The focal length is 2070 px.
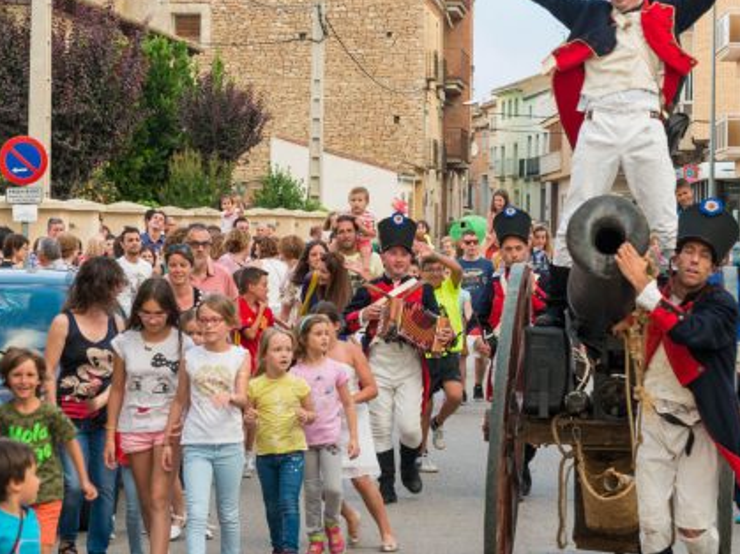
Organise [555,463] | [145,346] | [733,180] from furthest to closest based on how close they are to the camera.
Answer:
1. [733,180]
2. [555,463]
3. [145,346]

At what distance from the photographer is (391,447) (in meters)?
13.6

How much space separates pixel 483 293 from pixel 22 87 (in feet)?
68.8

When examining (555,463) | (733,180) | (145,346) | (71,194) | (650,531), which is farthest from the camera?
(733,180)

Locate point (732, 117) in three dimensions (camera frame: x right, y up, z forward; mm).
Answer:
(11123, 4908, 63870)

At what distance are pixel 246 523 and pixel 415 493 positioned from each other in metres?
1.54

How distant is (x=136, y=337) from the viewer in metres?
10.5

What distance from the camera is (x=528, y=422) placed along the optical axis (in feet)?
31.8

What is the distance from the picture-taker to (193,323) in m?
10.2

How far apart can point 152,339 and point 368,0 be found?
205 feet

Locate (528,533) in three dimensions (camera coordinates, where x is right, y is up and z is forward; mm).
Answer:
(946, -1529, 12303)

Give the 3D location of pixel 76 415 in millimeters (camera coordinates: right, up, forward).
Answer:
(-1533, -725, 10816)

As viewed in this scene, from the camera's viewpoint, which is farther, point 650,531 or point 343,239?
point 343,239

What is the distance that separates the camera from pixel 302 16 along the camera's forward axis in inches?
2758

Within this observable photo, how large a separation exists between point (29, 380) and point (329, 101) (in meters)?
64.0

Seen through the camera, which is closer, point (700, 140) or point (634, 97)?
point (634, 97)

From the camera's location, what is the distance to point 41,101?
23439mm

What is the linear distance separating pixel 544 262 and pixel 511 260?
5.71 m

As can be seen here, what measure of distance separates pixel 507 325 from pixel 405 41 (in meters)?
63.7

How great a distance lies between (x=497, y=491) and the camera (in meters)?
9.16

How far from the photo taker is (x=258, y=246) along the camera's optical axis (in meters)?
18.6

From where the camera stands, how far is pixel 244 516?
13.2 metres

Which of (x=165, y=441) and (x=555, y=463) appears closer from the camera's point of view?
(x=165, y=441)
